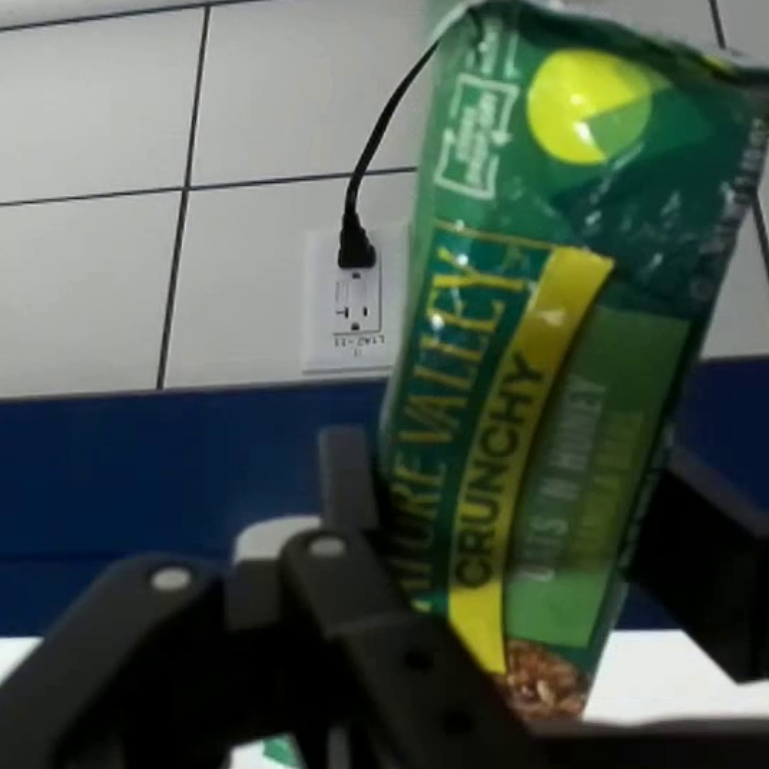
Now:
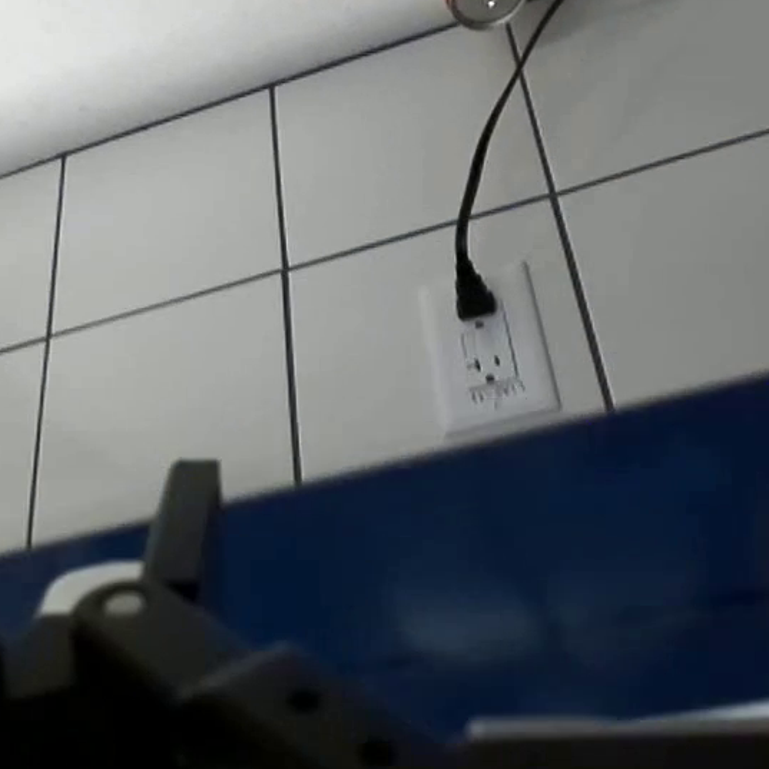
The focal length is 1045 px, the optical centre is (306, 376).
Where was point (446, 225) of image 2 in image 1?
[341, 176]
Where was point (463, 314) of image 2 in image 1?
[343, 263]
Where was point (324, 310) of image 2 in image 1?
[216, 234]
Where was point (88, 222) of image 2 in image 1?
[3, 104]
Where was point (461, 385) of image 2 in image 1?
[328, 329]
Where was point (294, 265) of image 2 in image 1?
[195, 186]
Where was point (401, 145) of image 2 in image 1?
[319, 89]
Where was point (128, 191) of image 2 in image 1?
[48, 80]
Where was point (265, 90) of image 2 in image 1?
[201, 9]
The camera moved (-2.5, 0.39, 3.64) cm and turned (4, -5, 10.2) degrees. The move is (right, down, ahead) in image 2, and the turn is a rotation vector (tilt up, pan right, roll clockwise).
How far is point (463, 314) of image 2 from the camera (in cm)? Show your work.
Same point in image 1: (343, 263)
Lens distortion: small
With the camera's turn undone = (343, 263) rotated by (-4, 5, -10.2) degrees = (420, 323)
Shift in x = 420 - 463 = -43 px
Pixels from centre = 420 - 306 = 114 px
Depth = (focal length * move right - pixels from centre * move ahead) / shift = (1045 * (-2.5) - 114 * 3.64) / (-43) = (-2612.5 - 414.96) / (-43) = -3027.46 / (-43) = 70.4 cm
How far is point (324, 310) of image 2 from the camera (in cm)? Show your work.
Same point in image 1: (216, 234)
Lens distortion: small
With the camera's turn undone = (216, 234) rotated by (-4, 5, -10.2) degrees = (290, 318)
Shift in x = 290 - 324 = -34 px
Pixels from centre = 290 - 306 = -16 px
Depth = (focal length * move right - pixels from centre * move ahead) / shift = (1045 * (-2.5) - (-16) * 3.64) / (-34) = (-2612.5 - (-58.24)) / (-34) = -2554.26 / (-34) = 75.1 cm
